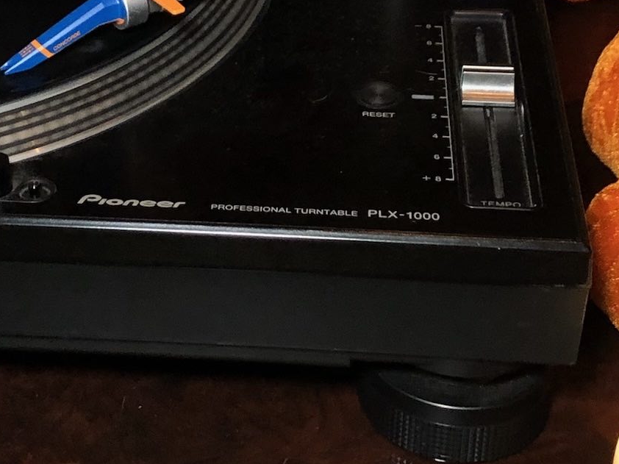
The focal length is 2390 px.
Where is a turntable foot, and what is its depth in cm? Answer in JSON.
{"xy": [456, 411], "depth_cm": 91.4}
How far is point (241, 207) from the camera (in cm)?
88.2
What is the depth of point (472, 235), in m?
0.87
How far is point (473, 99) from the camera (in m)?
0.94
